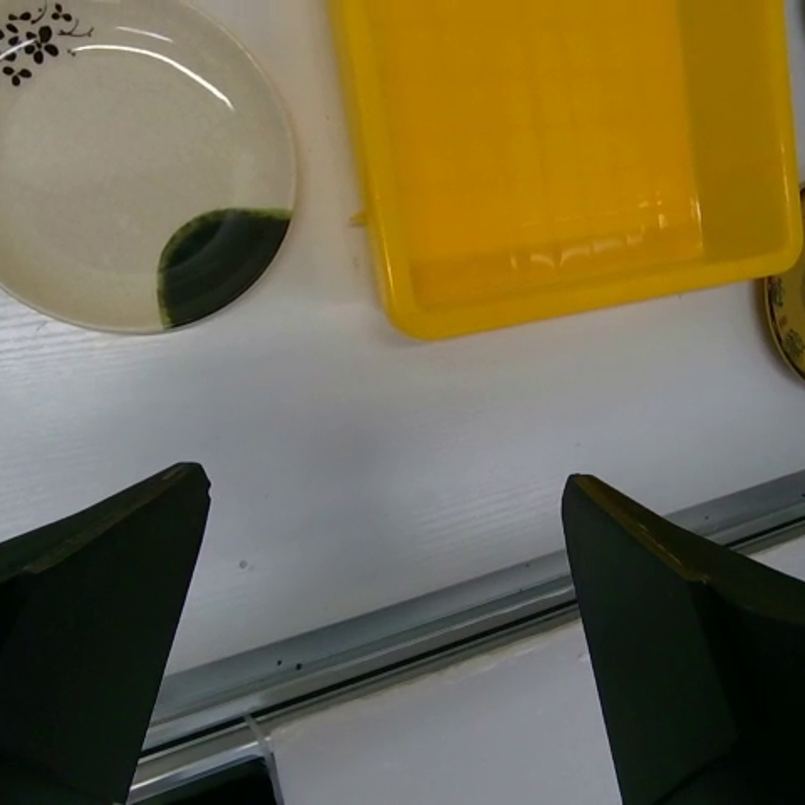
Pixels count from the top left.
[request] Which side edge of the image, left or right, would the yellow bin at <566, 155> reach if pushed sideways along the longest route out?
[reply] left
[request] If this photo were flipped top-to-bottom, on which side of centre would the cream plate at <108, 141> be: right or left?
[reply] left
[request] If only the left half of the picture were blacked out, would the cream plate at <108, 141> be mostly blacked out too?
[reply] yes
